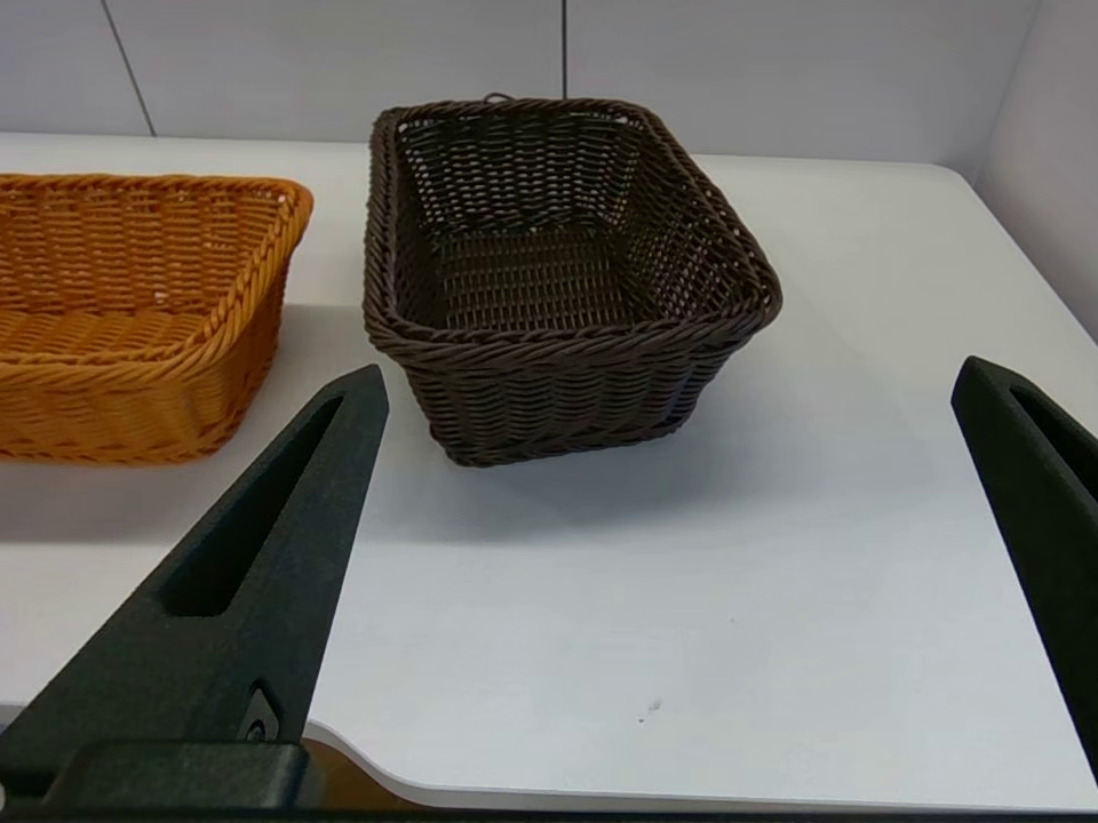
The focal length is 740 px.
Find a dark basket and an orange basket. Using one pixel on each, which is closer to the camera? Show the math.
Dark basket: pixel (555, 269), depth ≈ 53.8 cm
Orange basket: pixel (73, 309), depth ≈ 47.7 cm
Depths: 47.7 < 53.8
Answer: orange basket
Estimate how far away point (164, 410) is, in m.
0.35
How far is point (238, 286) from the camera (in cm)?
36.9
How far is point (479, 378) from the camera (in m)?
0.33
